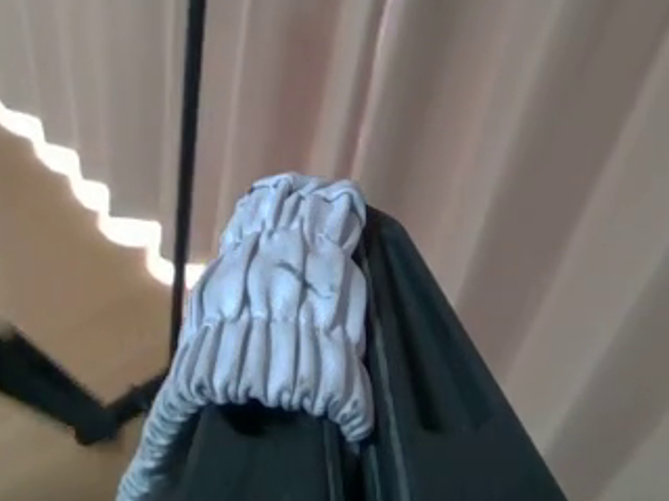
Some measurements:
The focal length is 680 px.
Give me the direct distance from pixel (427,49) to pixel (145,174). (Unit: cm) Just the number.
68.9

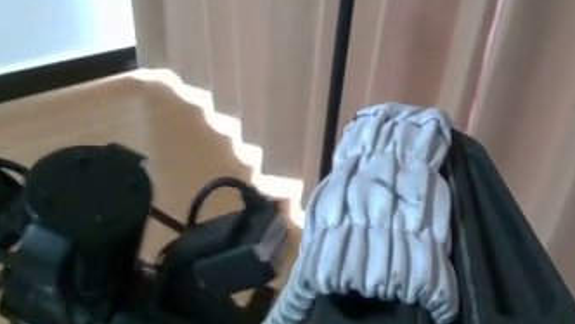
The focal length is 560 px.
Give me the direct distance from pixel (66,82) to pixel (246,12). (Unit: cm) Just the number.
93.4

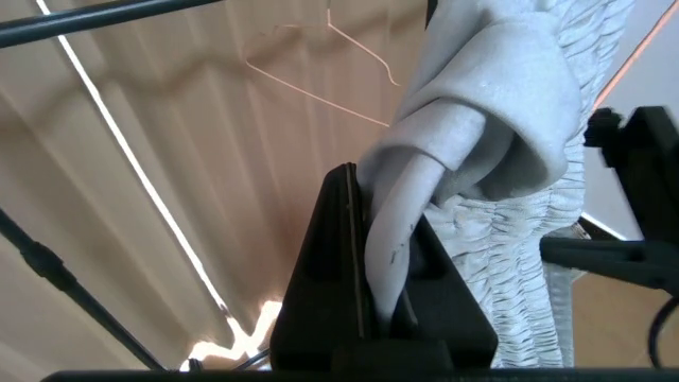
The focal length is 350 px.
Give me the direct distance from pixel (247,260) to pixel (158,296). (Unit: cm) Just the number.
25.9

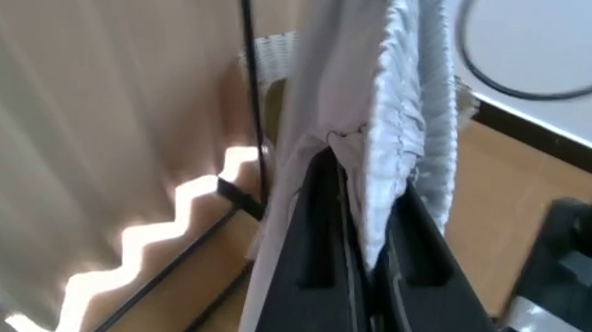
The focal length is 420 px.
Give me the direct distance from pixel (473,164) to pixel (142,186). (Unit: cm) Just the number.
101.3

